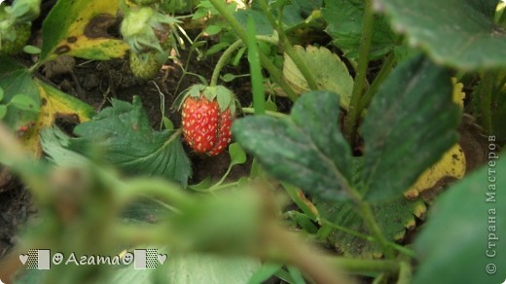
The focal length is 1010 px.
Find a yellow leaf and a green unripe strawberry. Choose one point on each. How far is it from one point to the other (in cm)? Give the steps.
Yellow leaf: pixel (53, 113), depth: about 45.1 cm
Green unripe strawberry: pixel (146, 29), depth: about 40.8 cm
Gap in the image plane: about 5.7 cm
Depth gap = 45.1 - 40.8 = 4.3 cm
Straight-line distance = sqrt(gap in the image plane^2 + depth gap^2) = sqrt(5.7^2 + 4.3^2) = 7.1 cm
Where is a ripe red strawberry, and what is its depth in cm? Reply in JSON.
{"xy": [207, 119], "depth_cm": 42.2}
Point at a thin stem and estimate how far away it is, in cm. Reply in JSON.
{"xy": [255, 70], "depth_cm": 37.3}
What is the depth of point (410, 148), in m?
0.291
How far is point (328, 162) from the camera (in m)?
0.297
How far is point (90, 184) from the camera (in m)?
0.230
